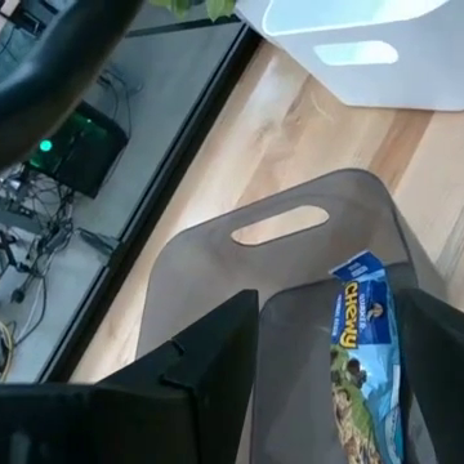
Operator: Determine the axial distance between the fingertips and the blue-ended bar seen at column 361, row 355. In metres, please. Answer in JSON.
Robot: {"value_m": 0.070}
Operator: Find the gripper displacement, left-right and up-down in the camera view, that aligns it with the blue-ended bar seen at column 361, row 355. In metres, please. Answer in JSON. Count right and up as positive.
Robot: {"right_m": 0.022, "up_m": -0.065}
